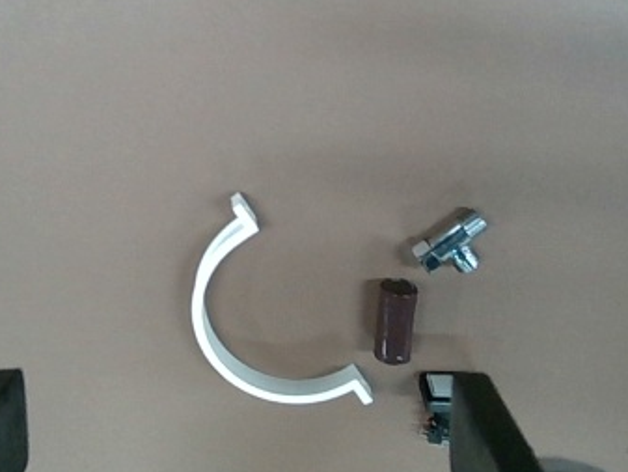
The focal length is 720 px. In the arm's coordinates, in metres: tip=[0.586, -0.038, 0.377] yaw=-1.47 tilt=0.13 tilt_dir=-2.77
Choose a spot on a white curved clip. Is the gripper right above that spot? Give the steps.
White curved clip: at (220, 353)
Where the gripper would land: (251, 117)
Offset right in the image: about -0.029 m
Offset up in the image: about -0.189 m
Image right, in the arm's axes = (cos(yaw), sin(yaw)) = (cos(-1.47), sin(-1.47)) = (0.101, -0.995)
Image up, in the arm's axes = (-sin(yaw), cos(yaw)) = (0.995, 0.101)
Move = offset right * image right + offset up * image up = -0.029 * (0.101, -0.995) + (-0.189) * (0.995, 0.101) = (-0.191, 0.010) m
New position = tip + move = (0.586, -0.038) + (-0.191, 0.010) = (0.395, -0.028) m
Distance to move = sqrt((-0.191)^2 + 0.010^2) = 0.191 m
Lined up (within 0.02 m)? 0.191 >= 0.02, so no
